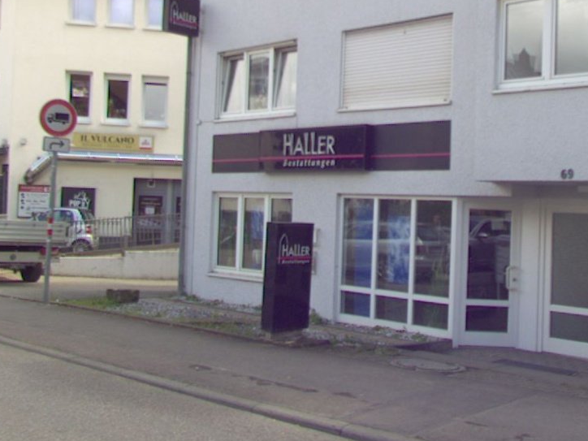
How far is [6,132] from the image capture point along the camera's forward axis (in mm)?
27838

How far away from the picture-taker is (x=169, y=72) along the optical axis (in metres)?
27.9

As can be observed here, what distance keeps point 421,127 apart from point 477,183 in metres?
1.30

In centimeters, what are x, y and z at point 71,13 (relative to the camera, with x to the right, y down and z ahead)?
(-745, -682, 2782)

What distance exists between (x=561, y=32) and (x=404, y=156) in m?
2.89

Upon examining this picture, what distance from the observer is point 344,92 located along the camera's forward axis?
12889 millimetres

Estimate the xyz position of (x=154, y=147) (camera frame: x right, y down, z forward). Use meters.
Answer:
(-4.65, -2.44, 27.90)

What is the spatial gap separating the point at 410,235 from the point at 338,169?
1546 millimetres

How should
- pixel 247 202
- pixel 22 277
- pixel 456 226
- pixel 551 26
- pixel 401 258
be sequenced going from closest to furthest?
1. pixel 551 26
2. pixel 456 226
3. pixel 401 258
4. pixel 247 202
5. pixel 22 277

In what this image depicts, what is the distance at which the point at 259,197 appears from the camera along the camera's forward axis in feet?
47.4

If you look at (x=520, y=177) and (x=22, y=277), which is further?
(x=22, y=277)

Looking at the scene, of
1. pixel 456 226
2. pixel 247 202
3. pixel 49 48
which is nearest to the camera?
pixel 456 226

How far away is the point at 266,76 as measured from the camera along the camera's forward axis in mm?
14729

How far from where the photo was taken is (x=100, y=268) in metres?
20.3

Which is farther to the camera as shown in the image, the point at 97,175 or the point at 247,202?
the point at 97,175

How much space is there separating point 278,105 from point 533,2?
512 centimetres

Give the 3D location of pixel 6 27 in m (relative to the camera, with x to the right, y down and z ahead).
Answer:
(-9.72, -6.42, 28.27)

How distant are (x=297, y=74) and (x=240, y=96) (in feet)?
6.67

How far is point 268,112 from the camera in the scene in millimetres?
14294

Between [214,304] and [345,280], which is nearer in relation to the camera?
[345,280]

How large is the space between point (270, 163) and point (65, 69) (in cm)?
1582

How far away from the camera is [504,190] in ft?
34.9

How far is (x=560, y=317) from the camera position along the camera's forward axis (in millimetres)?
11401
